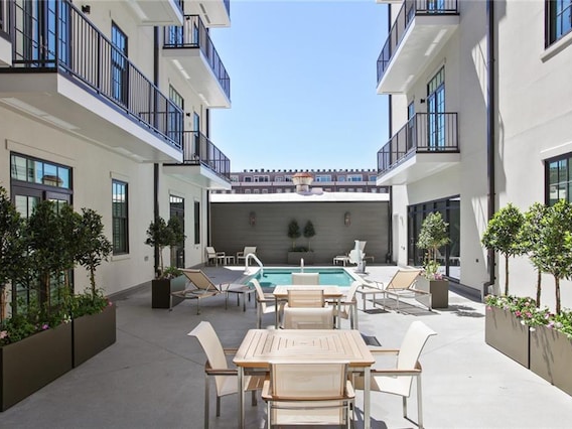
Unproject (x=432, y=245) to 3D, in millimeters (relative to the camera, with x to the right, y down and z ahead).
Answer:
(3589, 753, 10157)

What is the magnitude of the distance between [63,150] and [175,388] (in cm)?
556

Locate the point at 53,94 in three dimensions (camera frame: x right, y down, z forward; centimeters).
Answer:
(-305, -158, 557)

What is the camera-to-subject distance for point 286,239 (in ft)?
66.1

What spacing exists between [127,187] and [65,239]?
5894 millimetres

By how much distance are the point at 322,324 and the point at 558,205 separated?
3.14m

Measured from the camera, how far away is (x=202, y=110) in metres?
18.8

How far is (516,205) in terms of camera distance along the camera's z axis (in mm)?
8087

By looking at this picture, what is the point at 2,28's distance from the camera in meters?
4.65

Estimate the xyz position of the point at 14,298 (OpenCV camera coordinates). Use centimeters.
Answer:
(-402, 125, 631)

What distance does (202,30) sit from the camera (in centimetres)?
1439

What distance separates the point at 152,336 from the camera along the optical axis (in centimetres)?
690

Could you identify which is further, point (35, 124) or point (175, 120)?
point (175, 120)

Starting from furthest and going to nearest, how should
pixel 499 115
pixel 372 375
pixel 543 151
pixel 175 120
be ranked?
pixel 175 120 > pixel 499 115 > pixel 543 151 > pixel 372 375

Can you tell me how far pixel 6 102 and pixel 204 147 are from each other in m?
9.33

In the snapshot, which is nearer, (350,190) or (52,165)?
(52,165)

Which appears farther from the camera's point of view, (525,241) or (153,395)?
(525,241)

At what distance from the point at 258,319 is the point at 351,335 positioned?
9.69ft

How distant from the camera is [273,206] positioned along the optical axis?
20114 millimetres

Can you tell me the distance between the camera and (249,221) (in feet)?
66.4

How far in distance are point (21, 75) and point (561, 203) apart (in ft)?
22.4

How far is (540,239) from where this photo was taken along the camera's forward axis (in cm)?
494

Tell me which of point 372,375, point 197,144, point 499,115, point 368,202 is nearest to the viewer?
point 372,375
